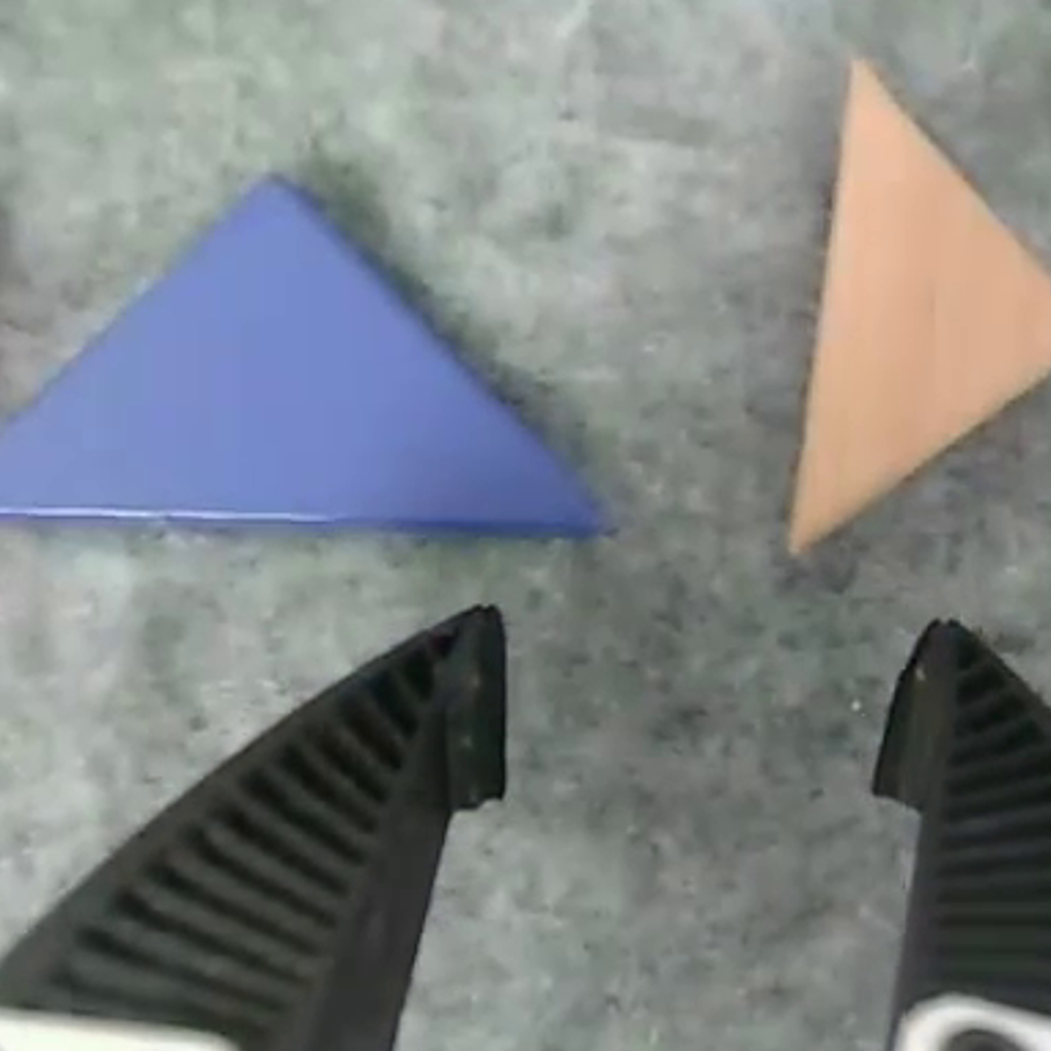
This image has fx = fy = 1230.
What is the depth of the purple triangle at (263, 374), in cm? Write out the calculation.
True span ≈ 3.3 cm
Endpoints: (260, 521), (267, 181)
Apparent span = √((267 - 260)² + (521 - 181)²) = 340 px
Distance = focal length · true span / apparent span = 1230 · 3.3 / 340 = 11.9 cm
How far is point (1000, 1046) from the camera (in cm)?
7.4
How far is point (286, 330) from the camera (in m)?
0.118
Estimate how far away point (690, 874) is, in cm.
12.9
